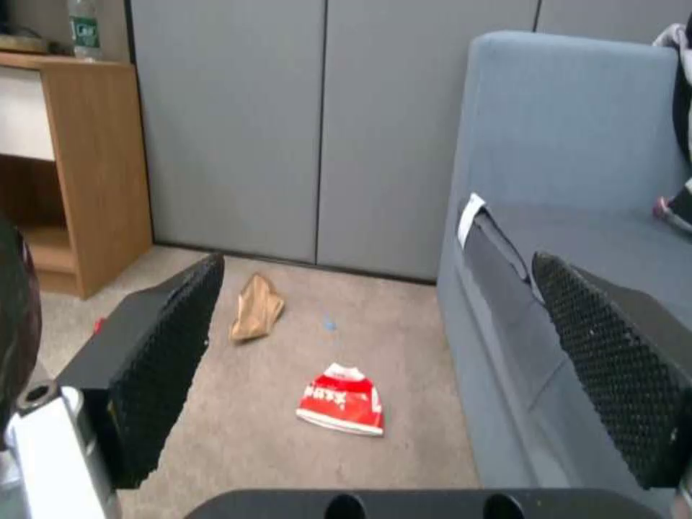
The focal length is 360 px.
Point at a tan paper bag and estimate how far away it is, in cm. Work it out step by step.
Location: (256, 307)
Endpoints: (235, 343), (272, 284)
Size in the image = √((272 − 235)² + (343 − 284)²) = 70 px
Real size ≈ 18.0 cm
Distance = focal length × real size ÷ size in the image = 360 × 18.0 ÷ 70 = 92.6 cm
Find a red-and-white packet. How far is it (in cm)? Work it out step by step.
Location: (341, 398)
Endpoints: (304, 390), (382, 406)
Size in the image = √((382 − 304)² + (406 − 390)²) = 80 px
Real size ≈ 16.1 cm
Distance = focal length × real size ÷ size in the image = 360 × 16.1 ÷ 80 = 72.5 cm
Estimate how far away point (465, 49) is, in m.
1.017
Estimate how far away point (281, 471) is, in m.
0.601
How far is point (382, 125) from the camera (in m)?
1.093
